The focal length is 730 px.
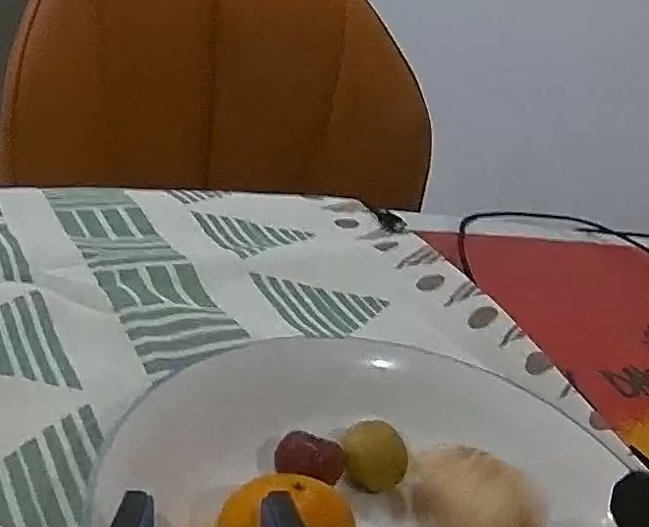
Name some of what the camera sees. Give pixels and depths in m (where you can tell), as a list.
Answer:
- pale peach-coloured fruit (474, 505)
- clear glass plate (415, 368)
- yellow-green fruit (376, 453): 0.263 m
- small red apple (309, 453): 0.249 m

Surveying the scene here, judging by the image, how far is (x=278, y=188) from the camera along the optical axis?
82.0 cm

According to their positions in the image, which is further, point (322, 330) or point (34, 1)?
point (34, 1)

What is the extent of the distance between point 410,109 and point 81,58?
373 millimetres

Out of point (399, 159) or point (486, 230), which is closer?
point (486, 230)

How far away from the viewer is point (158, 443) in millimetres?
227

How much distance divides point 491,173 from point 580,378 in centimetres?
80.6

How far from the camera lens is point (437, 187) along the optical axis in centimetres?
130.5

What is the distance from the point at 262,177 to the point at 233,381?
22.18 inches

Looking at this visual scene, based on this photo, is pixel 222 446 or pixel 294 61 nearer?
pixel 222 446

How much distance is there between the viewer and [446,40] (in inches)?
49.86

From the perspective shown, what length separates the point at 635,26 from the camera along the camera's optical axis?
91.9 cm

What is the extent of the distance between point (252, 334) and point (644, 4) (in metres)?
0.83

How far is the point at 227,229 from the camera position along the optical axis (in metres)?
0.46

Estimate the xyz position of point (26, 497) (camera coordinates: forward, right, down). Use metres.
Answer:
(0.225, -0.101, 0.079)

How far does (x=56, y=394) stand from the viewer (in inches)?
10.89

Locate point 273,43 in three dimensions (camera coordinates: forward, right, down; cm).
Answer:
(77.8, -5.1, -24.2)

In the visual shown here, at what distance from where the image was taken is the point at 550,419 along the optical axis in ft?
0.95
